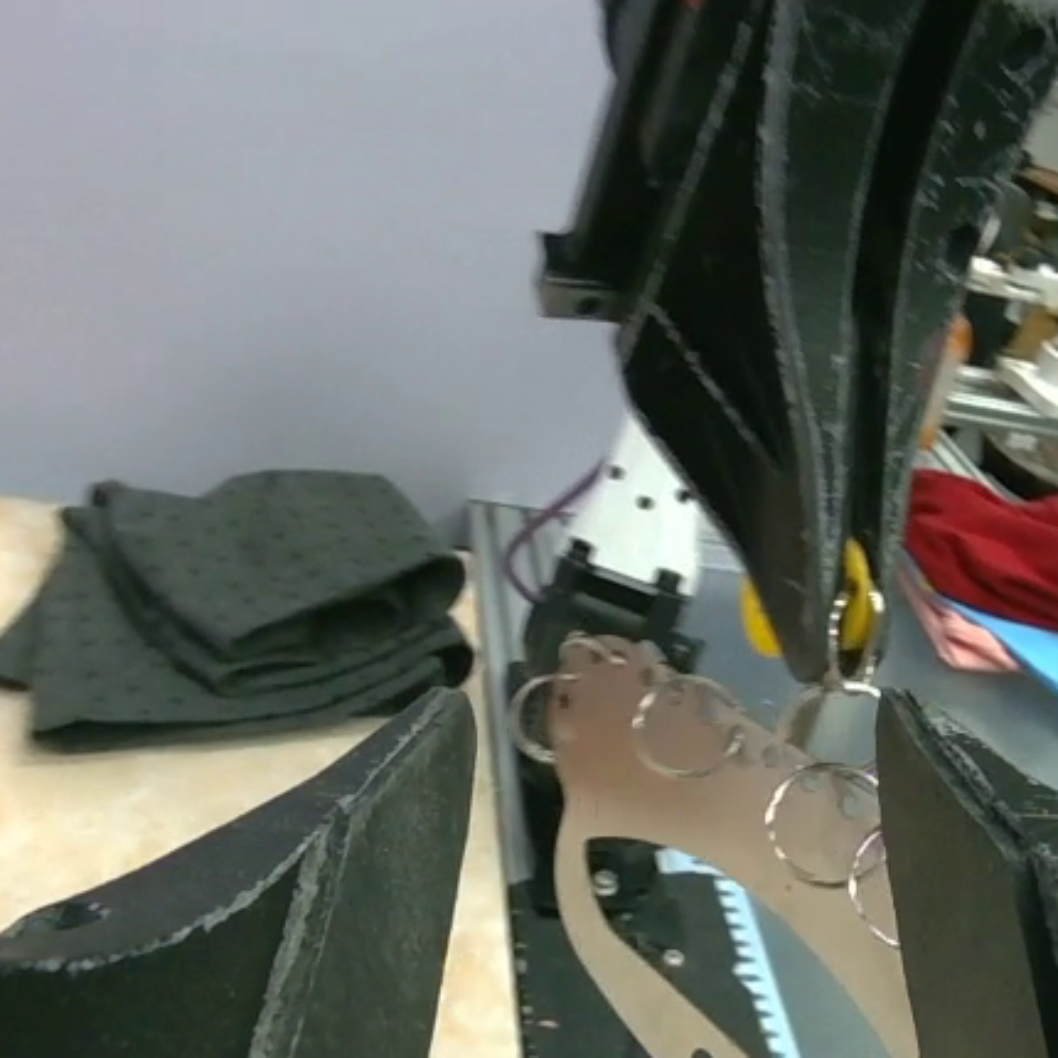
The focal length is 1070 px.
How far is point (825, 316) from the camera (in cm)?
18.2
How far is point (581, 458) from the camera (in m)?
0.850
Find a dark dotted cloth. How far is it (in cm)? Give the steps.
Pixel: (232, 616)
Edges: (14, 624), (462, 583)
Apparent span = sqrt((462 - 14)^2 + (624 - 583)^2) = 450 px
Real span ≈ 24.9 cm
Depth = focal length * real span / apparent span = 1070 * 24.9 / 450 = 59.2 cm
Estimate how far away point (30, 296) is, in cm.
69.0
